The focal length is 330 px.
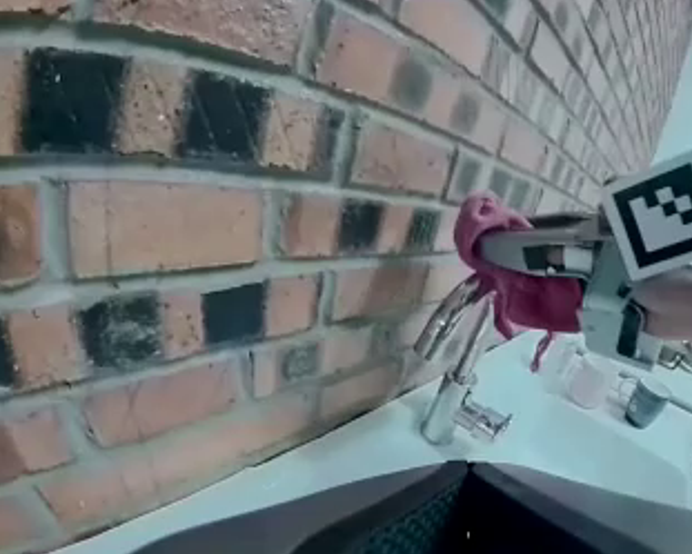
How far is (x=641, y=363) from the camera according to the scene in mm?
181

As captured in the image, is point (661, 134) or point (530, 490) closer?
point (530, 490)

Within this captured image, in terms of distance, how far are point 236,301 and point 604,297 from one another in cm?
24.9

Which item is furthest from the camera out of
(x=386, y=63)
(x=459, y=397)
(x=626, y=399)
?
(x=626, y=399)

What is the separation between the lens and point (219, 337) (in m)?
0.240

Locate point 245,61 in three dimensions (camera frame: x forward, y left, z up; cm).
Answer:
(17.7, 6.0, 11.6)

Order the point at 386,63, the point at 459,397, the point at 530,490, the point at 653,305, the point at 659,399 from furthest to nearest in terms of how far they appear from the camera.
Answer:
the point at 659,399 → the point at 459,397 → the point at 386,63 → the point at 653,305 → the point at 530,490

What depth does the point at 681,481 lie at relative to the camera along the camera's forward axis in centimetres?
33.1

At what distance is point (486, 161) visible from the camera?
341 mm

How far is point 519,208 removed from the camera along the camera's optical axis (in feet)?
1.421

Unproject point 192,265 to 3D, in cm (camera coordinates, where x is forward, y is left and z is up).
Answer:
(21.0, 9.3, 0.7)

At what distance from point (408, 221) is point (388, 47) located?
0.147 meters

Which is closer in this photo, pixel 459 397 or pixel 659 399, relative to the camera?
pixel 459 397

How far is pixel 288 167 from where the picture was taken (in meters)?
0.222

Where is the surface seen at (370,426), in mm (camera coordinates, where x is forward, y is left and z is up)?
(387, -22, -179)

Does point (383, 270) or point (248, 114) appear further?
point (383, 270)

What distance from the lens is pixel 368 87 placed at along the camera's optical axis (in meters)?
0.226

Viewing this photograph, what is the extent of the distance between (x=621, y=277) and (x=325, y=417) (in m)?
0.311

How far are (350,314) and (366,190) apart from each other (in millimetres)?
114

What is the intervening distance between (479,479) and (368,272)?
0.232m

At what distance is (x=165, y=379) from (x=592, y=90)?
0.672m

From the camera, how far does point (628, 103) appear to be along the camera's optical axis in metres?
0.563

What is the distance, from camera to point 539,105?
0.353 metres
